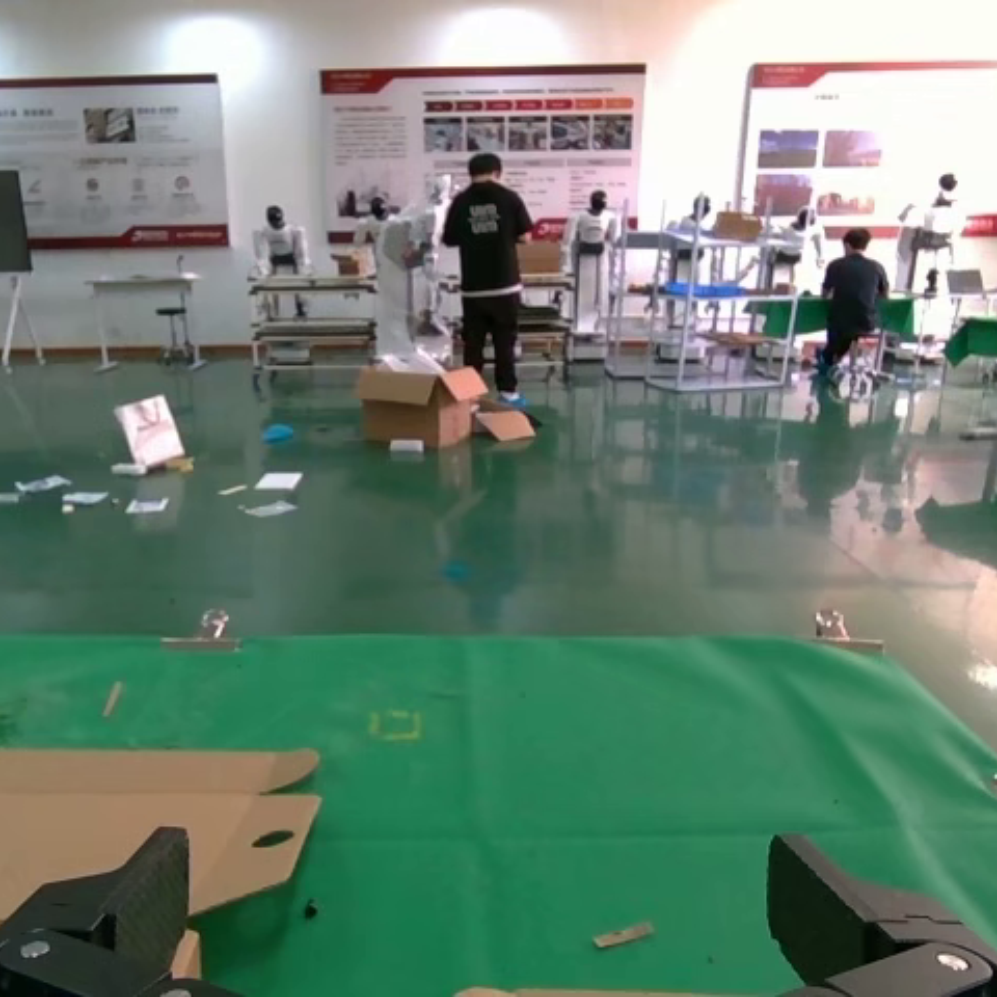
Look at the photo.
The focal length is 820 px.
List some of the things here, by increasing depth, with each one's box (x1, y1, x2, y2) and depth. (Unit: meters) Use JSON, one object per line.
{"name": "flattened cardboard box", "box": [357, 368, 488, 449], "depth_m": 4.336}
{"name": "white humanoid robot", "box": [376, 174, 453, 359], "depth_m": 5.894}
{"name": "white humanoid robot", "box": [893, 172, 966, 295], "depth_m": 6.523}
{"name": "white humanoid robot", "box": [737, 206, 825, 293], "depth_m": 6.541}
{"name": "white humanoid robot", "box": [563, 189, 619, 334], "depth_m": 6.935}
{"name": "wall poster board", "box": [322, 64, 646, 241], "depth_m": 7.129}
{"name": "white humanoid robot", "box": [253, 206, 314, 320], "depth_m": 7.238}
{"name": "white small table", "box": [87, 272, 206, 372], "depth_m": 7.247}
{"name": "black stool", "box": [156, 305, 204, 370], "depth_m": 7.508}

